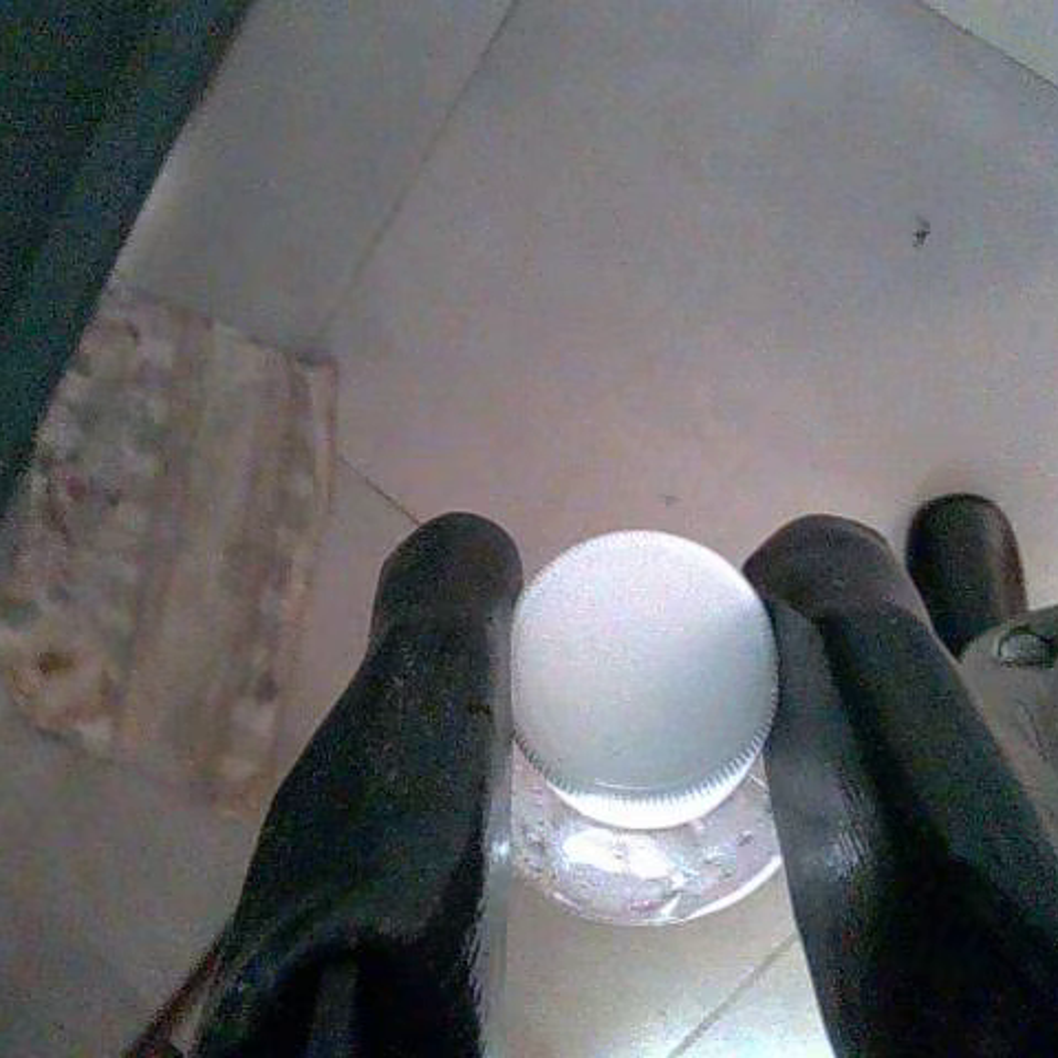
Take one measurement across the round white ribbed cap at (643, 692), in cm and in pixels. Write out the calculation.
True span ≈ 3.0 cm
Endpoints: (643, 532), (643, 827)
Apparent span = 827 - 532 = 295 px
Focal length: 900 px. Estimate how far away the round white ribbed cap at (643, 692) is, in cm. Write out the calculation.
Depth = focal length * true span / apparent span = 900 * 3.0 / 295 = 9.2 cm
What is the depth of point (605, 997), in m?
0.714
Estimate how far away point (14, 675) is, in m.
0.816
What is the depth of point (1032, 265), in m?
0.570
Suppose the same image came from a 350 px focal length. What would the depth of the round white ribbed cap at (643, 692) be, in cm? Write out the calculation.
Depth = focal length * true span / apparent span = 350 * 3.0 / 295 = 3.6 cm
